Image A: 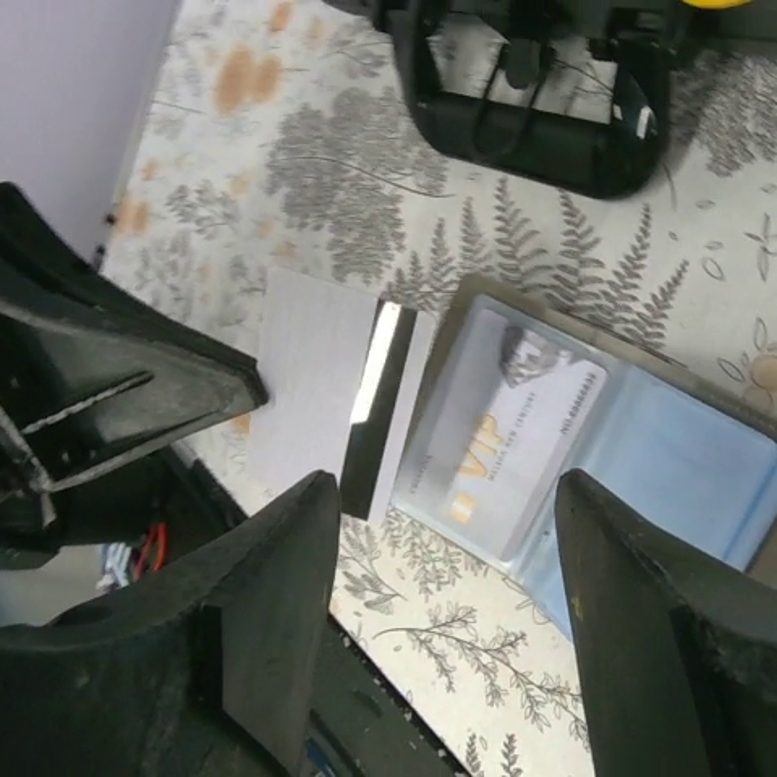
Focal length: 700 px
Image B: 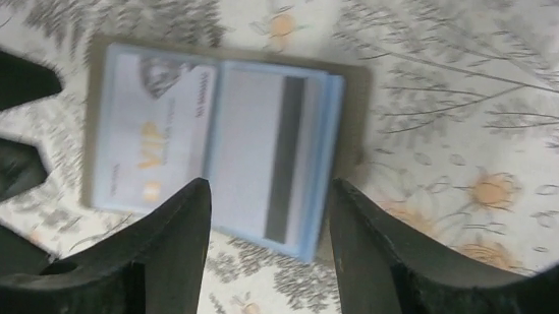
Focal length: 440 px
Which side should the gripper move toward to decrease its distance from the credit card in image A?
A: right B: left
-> A
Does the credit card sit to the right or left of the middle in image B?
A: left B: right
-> A
